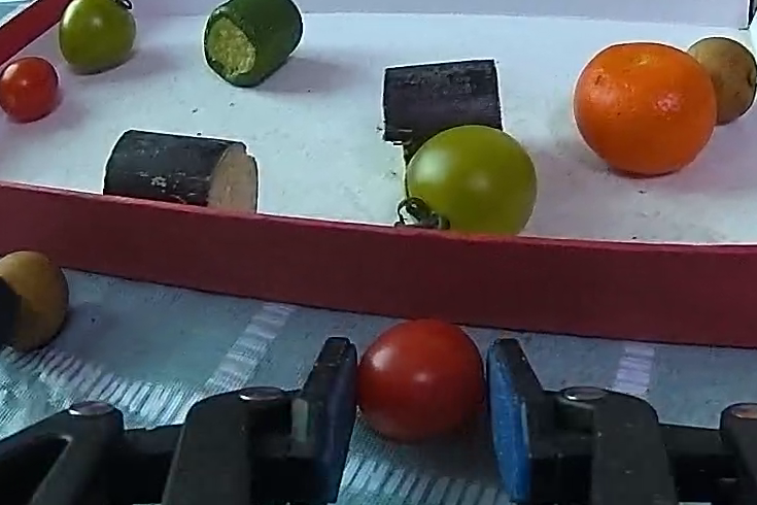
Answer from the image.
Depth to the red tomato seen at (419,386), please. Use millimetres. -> 133 mm
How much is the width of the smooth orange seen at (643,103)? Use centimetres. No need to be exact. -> 4 cm
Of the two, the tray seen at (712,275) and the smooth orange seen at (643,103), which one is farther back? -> the smooth orange
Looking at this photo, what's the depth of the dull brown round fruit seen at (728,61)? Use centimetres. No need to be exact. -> 24 cm
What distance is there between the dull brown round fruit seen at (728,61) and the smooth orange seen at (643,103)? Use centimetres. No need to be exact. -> 5 cm
